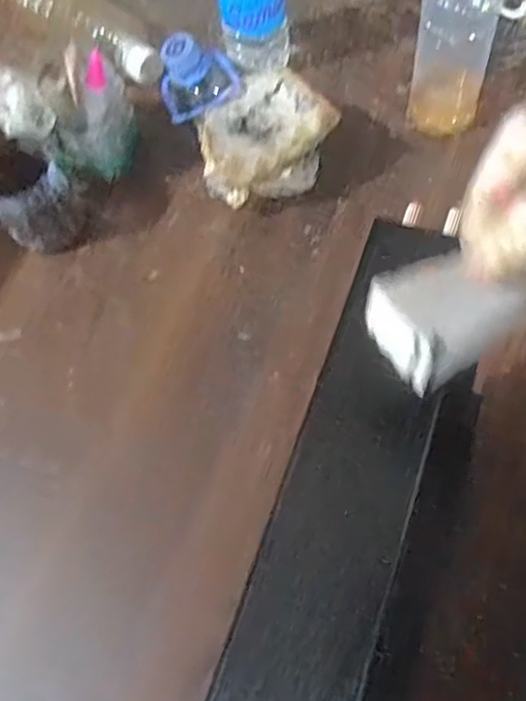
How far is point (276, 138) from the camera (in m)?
0.536
